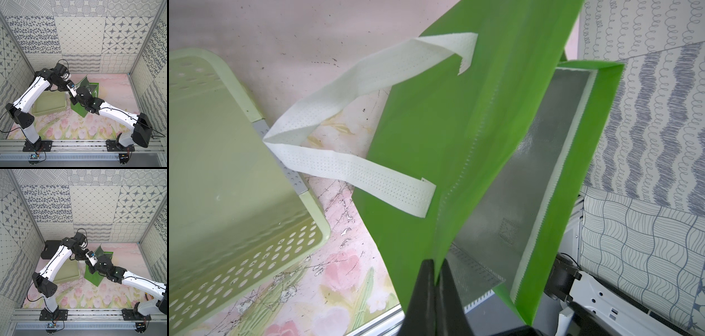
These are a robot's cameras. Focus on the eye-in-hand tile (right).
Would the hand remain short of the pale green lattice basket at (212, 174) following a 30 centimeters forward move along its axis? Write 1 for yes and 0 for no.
0
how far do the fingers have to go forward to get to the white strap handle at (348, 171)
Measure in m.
0.061 meters
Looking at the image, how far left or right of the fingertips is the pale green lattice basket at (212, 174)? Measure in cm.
left 27.7 centimeters
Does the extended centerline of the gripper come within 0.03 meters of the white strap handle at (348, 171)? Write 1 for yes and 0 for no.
0
